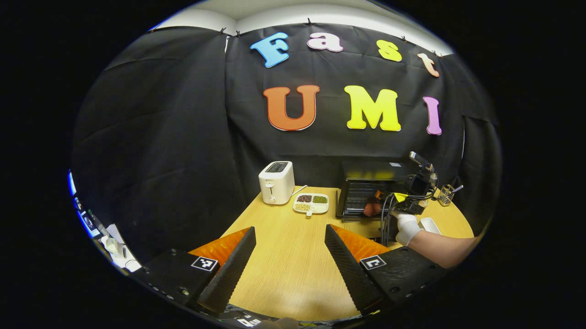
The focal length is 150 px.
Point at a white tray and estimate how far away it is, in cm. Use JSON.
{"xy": [316, 208], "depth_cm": 56.7}
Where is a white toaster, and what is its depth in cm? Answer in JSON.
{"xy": [275, 176], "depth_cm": 58.3}
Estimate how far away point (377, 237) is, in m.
0.374
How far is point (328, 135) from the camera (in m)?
0.749
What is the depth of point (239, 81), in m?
0.665
